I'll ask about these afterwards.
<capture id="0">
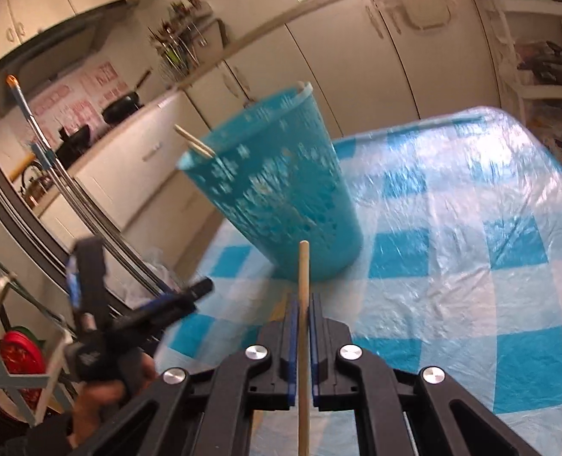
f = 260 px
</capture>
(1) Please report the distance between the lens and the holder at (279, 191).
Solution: about 7.1 in
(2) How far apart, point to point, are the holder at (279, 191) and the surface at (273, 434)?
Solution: about 7.1 in
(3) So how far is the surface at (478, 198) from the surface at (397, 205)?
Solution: about 3.6 in
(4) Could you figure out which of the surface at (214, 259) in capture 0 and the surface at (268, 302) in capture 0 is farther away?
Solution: the surface at (214, 259) in capture 0
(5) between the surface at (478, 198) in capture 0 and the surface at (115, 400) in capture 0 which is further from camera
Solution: the surface at (478, 198) in capture 0
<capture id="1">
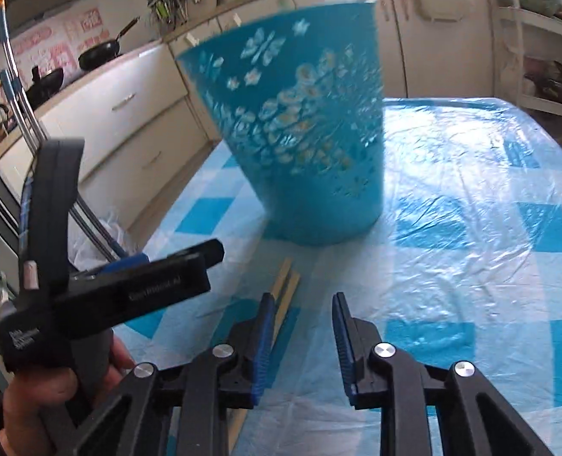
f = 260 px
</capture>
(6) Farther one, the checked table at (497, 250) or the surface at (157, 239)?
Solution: the surface at (157, 239)
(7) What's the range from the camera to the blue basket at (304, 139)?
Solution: about 5.1 in
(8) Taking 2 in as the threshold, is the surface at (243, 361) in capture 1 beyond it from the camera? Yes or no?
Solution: yes
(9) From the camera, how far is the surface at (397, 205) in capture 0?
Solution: about 10.5 in
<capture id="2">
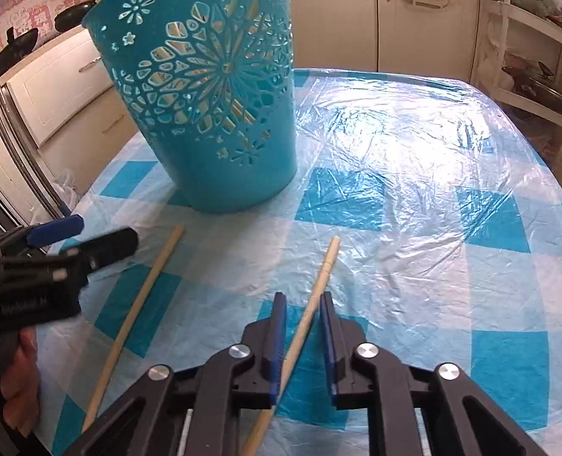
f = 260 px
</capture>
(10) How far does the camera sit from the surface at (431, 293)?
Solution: about 4.7 in
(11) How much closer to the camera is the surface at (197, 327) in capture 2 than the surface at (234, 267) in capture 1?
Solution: 3.1 in
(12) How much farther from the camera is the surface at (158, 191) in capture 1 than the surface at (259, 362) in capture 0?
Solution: 45.4 in
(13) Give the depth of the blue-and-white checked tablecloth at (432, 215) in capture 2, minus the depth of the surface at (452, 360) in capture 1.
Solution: 1.8 in
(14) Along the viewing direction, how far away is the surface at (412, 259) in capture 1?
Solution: about 6.3 in
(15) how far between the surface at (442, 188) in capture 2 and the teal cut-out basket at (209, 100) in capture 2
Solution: about 6.4 in
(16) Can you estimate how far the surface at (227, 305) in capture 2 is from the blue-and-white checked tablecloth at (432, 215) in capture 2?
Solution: about 5.4 in
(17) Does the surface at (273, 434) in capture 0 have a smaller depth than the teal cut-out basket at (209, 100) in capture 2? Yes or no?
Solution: no
